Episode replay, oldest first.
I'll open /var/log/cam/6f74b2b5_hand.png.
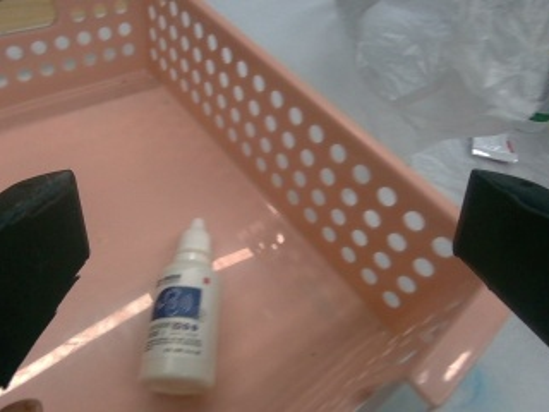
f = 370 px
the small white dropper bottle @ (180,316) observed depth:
6 in
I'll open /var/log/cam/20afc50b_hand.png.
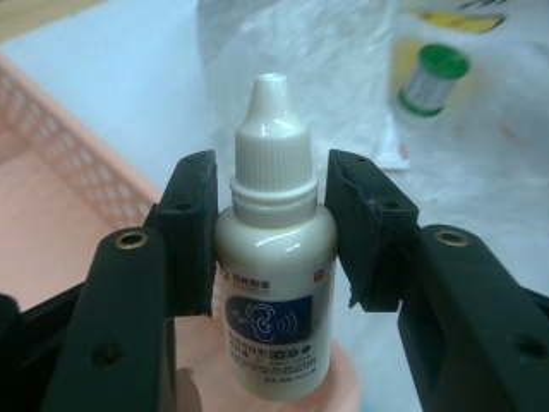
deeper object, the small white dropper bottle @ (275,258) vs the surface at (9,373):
The small white dropper bottle @ (275,258)
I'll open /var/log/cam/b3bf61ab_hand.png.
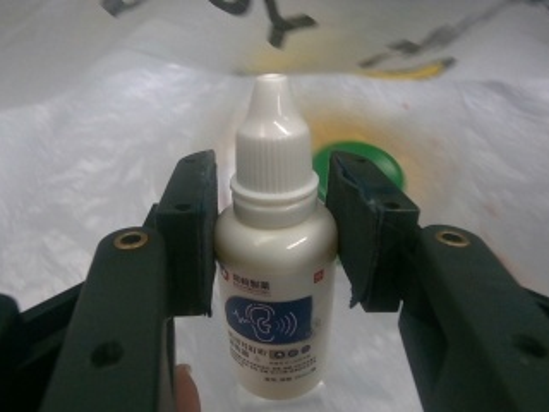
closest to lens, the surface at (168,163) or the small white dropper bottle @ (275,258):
The small white dropper bottle @ (275,258)
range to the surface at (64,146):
8 in
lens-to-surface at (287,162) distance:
3 in
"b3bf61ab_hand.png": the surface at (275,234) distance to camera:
3 in
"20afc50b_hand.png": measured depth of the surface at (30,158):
10 in
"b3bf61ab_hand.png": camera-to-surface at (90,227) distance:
7 in
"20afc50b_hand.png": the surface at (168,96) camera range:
12 in
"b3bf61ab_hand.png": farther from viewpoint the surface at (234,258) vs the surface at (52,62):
The surface at (52,62)
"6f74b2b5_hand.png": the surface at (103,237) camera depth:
8 in
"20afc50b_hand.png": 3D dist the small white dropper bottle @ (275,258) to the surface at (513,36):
18 in
